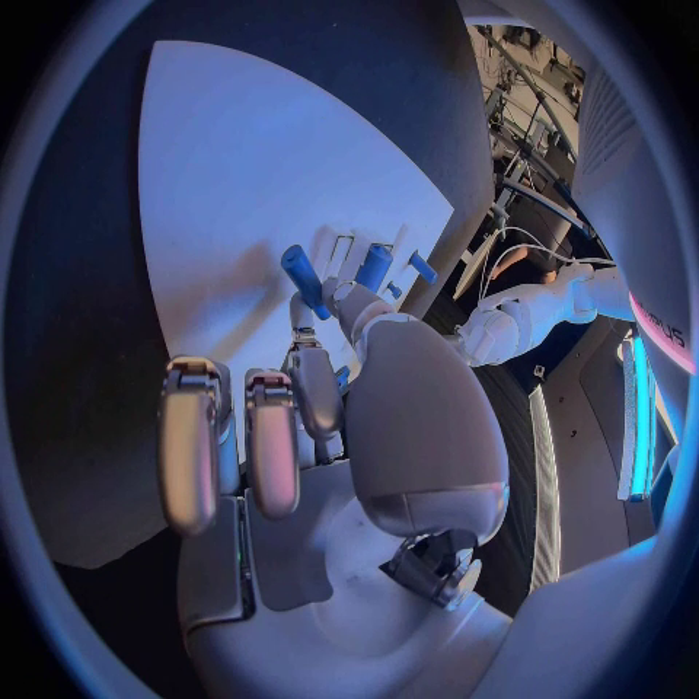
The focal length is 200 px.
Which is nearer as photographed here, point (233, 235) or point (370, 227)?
point (233, 235)

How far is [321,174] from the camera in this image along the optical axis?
10.3 centimetres

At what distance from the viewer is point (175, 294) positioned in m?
0.083

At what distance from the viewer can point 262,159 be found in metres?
0.076

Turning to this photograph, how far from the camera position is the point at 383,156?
0.402 feet

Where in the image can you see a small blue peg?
(302, 275)

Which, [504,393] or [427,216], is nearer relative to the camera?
[427,216]

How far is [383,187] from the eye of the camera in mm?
144

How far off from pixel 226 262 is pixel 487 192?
0.606 meters

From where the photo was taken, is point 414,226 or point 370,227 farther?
point 414,226

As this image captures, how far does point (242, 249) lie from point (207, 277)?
2.4 centimetres

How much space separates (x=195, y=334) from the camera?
0.107m

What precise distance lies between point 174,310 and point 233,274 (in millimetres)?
40

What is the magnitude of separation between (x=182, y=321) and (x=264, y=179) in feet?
0.263

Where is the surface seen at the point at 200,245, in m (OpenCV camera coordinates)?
(-0.073, -0.043, 0.080)

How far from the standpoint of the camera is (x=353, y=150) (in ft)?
0.343

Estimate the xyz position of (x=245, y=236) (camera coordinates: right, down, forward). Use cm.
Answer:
(-5.5, -5.1, 9.6)

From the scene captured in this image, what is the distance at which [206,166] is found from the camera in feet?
0.197
